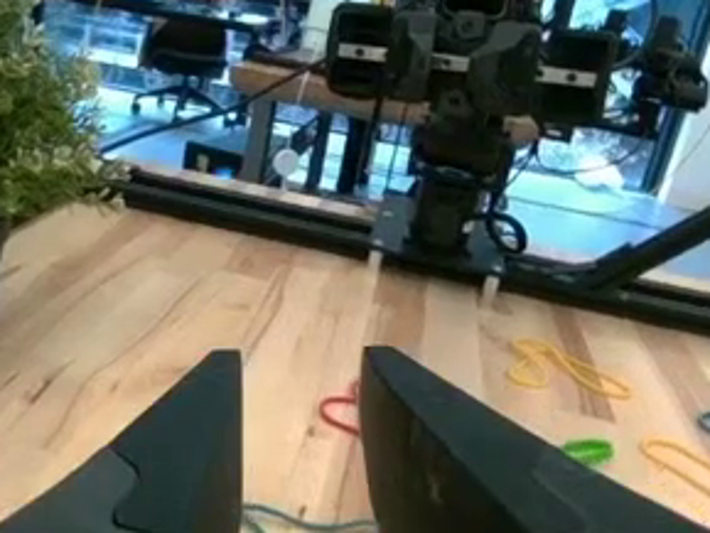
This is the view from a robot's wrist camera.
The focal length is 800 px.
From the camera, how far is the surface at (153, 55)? Approx. 129.3 in
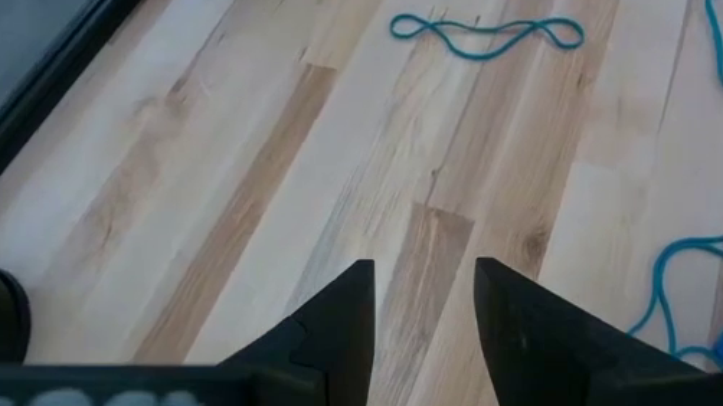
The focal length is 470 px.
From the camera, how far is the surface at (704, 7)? Approx. 12.3 in
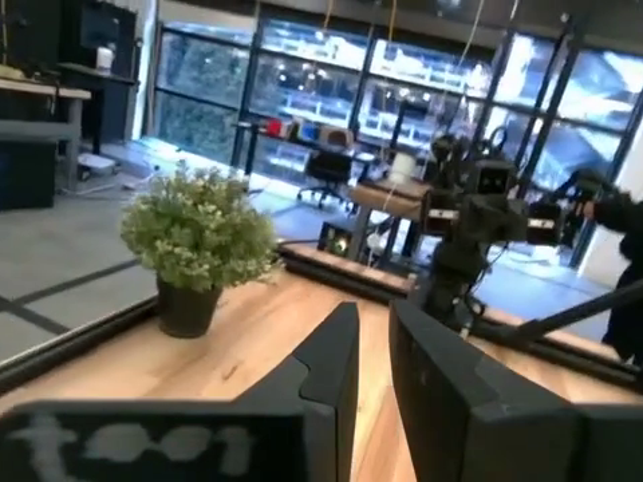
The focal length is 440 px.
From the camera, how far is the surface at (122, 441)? Approx. 1.4 in
